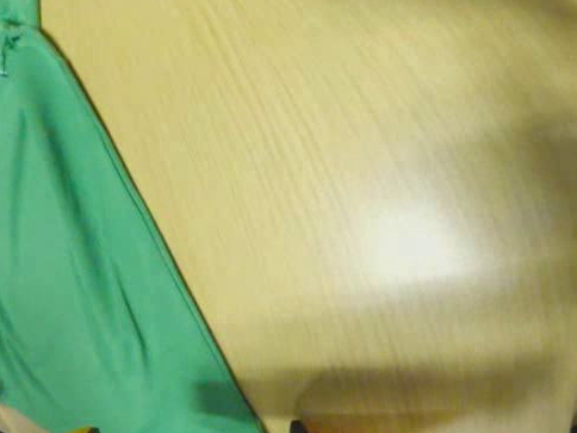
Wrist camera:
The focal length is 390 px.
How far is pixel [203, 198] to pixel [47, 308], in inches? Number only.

7

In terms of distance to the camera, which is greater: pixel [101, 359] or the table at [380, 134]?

pixel [101, 359]

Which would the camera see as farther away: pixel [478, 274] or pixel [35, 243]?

pixel [35, 243]

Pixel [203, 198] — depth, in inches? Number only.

6

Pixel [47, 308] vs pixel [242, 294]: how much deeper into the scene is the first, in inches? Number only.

3

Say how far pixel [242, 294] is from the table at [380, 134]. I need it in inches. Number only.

3

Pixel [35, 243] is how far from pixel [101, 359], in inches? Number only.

4

